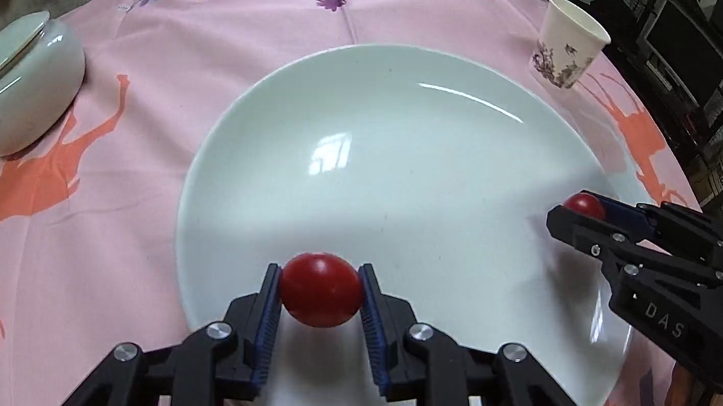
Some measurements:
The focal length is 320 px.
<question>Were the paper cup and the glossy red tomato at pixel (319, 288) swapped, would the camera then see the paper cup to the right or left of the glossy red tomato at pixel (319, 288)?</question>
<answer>Left</answer>
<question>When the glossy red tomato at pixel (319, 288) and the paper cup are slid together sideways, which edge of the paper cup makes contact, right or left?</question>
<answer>Left</answer>
